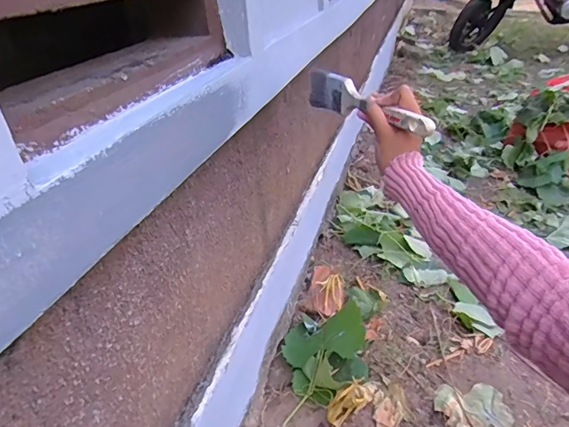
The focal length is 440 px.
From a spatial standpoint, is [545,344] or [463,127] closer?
[545,344]

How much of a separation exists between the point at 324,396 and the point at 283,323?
18.0cm

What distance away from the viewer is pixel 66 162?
0.312 meters

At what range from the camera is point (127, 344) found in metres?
0.414

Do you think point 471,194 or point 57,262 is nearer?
point 57,262

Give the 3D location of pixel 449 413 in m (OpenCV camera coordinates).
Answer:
(0.283, 0.342, 0.739)

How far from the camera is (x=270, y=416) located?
77.0 centimetres

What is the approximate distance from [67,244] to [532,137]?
1.676m

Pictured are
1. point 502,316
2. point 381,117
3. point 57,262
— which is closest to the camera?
point 57,262

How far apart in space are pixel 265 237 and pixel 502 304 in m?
0.450

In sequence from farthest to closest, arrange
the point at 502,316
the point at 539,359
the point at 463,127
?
the point at 463,127 → the point at 502,316 → the point at 539,359

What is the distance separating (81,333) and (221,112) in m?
0.280

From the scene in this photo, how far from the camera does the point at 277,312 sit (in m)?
0.878

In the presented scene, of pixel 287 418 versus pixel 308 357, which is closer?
pixel 287 418

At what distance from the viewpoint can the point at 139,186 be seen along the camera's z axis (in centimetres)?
37.2

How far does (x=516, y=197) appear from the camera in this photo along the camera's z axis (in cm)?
136.2

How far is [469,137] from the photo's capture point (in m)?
1.786

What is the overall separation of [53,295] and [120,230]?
0.243 feet

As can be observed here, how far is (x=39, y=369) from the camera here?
12.48 inches

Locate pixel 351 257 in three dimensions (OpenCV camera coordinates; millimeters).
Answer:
(179, 118, 1168)

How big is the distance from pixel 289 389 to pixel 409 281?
1.333ft

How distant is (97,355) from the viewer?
377 millimetres

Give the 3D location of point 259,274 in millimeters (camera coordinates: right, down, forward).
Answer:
(-42, 105, 756)
